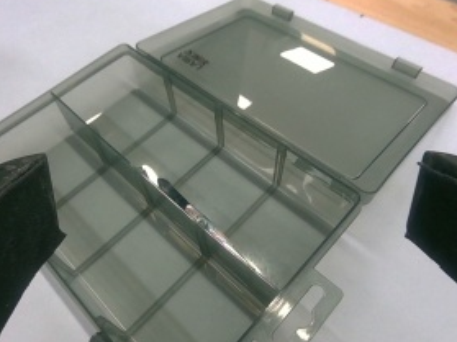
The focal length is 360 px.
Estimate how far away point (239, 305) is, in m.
0.188
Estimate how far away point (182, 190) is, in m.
0.232
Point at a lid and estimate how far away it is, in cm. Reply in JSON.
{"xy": [349, 102], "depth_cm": 25.9}
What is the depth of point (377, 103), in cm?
25.6
